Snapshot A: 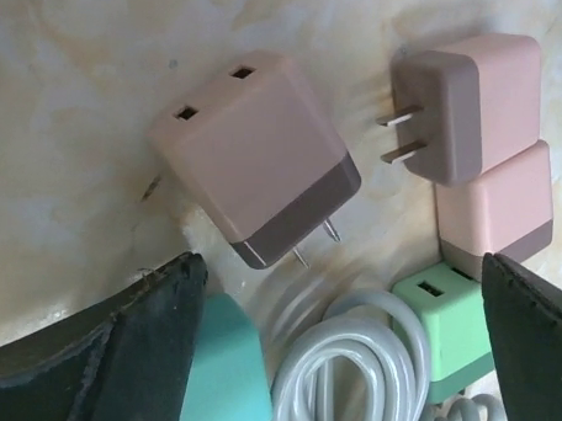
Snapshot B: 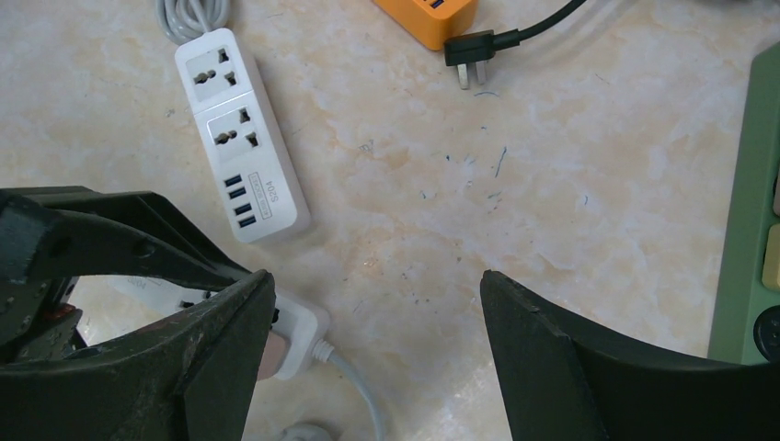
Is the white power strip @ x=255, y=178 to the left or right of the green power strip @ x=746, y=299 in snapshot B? left
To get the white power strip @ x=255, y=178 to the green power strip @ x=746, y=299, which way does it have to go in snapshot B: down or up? down
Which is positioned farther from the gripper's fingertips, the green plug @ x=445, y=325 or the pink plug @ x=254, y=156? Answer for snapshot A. the green plug
